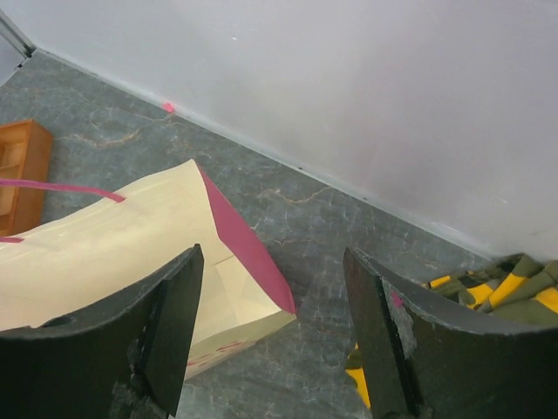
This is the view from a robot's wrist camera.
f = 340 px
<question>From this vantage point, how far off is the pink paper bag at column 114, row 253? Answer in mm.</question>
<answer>266 mm</answer>
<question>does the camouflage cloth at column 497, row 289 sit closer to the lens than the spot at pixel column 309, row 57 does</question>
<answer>no</answer>
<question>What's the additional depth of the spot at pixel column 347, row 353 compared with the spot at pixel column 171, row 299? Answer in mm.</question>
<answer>308 mm</answer>
